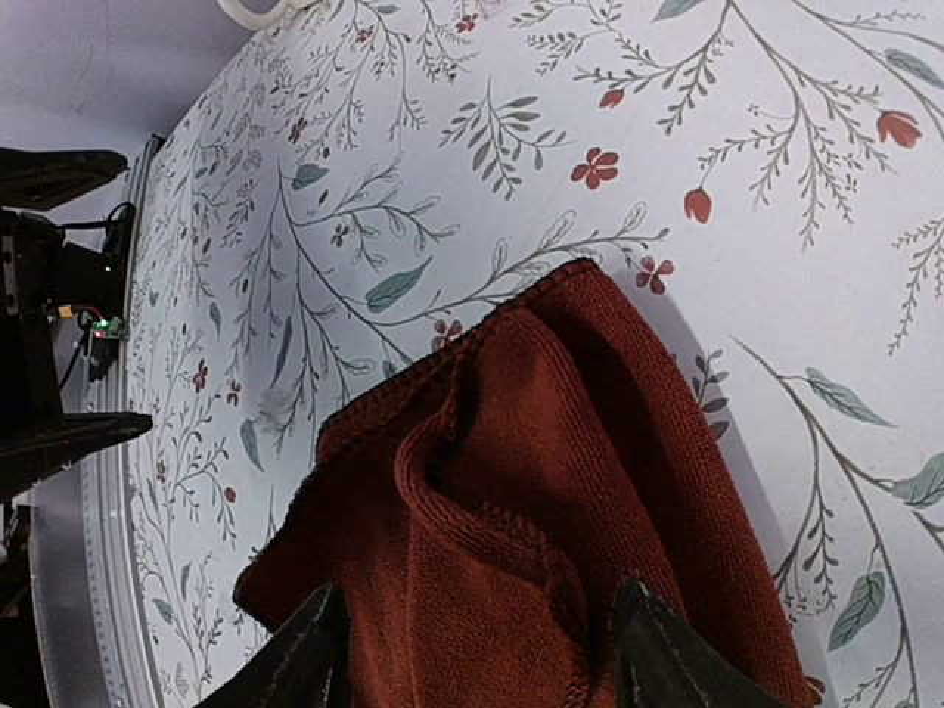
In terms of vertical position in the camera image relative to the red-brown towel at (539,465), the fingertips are further down.
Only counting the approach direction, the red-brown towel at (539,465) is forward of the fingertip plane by 3.8 centimeters.
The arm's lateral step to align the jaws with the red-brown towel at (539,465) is 1.5 centimeters right.
